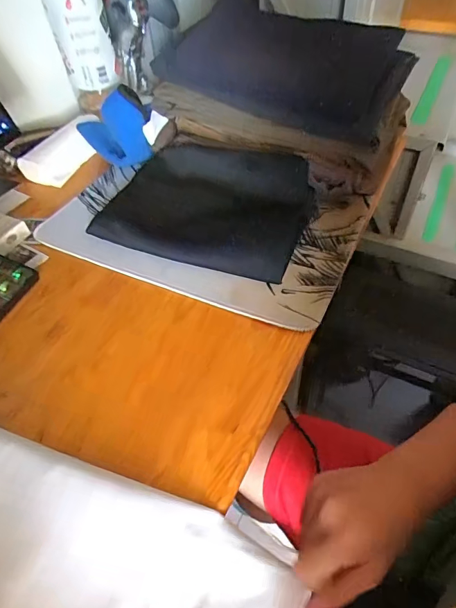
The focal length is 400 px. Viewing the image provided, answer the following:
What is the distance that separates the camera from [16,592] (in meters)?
0.314

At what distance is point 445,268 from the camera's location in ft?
3.210

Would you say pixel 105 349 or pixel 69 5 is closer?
pixel 105 349

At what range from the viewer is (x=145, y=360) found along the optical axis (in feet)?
1.472

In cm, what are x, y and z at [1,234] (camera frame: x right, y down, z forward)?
(-30.5, -9.4, 56.9)

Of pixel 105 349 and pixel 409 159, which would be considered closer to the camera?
pixel 105 349

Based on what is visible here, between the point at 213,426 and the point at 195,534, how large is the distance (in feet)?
0.315

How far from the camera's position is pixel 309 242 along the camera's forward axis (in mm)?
547

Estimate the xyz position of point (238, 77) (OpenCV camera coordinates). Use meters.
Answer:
(0.025, -0.473, 0.843)

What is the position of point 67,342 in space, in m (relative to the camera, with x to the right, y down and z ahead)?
(-0.179, 0.044, 0.469)

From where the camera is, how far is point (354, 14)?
82.0 cm

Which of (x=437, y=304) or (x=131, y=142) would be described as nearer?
(x=131, y=142)

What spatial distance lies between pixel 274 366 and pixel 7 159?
0.547 m

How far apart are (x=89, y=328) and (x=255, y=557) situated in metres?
0.299

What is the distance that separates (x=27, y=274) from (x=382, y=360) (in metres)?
0.937

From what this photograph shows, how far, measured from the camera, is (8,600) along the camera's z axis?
31.1cm

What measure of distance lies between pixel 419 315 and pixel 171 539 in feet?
2.984

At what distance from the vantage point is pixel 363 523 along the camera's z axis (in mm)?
316

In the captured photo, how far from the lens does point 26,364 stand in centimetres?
45.4

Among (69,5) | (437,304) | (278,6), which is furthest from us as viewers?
(437,304)

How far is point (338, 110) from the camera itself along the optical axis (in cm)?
81.3

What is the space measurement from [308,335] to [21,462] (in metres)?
0.299

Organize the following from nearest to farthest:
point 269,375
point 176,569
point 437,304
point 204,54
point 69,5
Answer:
point 176,569 < point 269,375 < point 69,5 < point 204,54 < point 437,304
